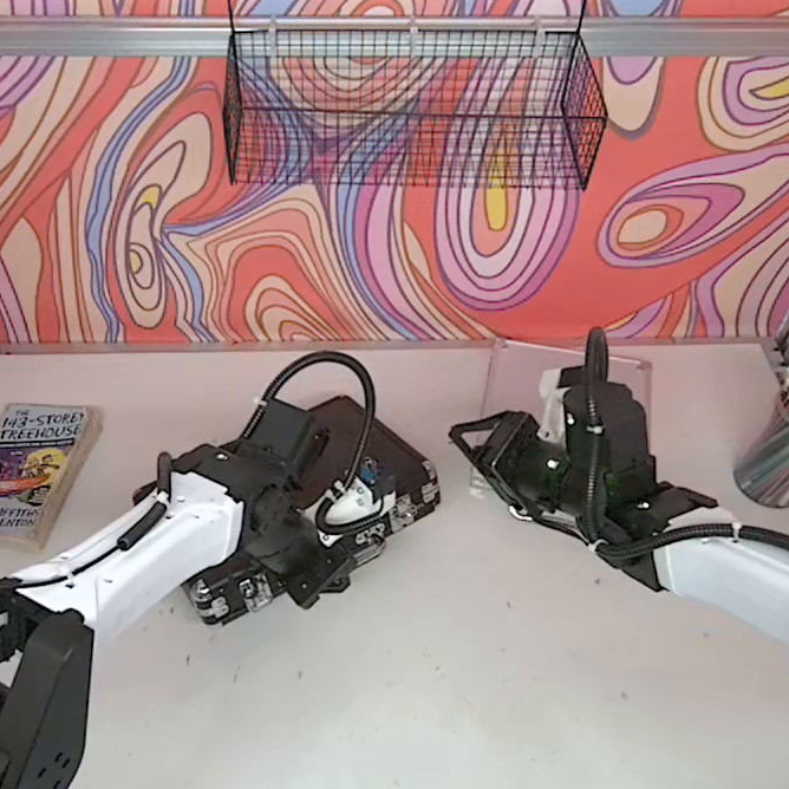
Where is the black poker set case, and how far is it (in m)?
(375, 480), 0.808 m
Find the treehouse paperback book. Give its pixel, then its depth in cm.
(27, 468), 105.4 cm
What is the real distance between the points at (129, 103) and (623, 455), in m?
0.67
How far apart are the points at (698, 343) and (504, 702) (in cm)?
64.2
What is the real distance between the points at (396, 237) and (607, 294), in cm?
31.3
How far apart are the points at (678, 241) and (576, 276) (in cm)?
13.6
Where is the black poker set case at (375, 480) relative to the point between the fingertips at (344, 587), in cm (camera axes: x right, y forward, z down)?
2.9, -8.2, -11.5
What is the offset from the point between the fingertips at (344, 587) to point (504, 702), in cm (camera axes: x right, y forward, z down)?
16.8, 1.6, 12.3
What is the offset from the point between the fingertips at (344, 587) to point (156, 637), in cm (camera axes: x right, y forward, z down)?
-20.7, 6.5, 6.6
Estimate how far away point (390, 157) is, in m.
1.05
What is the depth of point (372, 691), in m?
0.91
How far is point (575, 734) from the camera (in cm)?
88.4
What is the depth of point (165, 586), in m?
0.58
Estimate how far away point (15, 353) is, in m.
1.24
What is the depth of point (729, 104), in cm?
100.1
